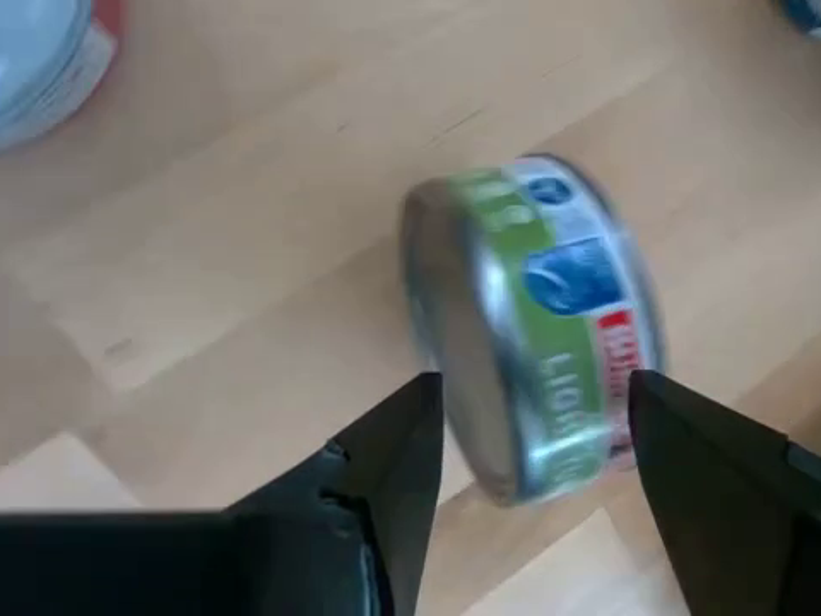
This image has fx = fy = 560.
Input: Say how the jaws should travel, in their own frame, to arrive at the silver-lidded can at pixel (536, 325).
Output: Right: 3 mm, up: 13 mm and forward: 8 mm.
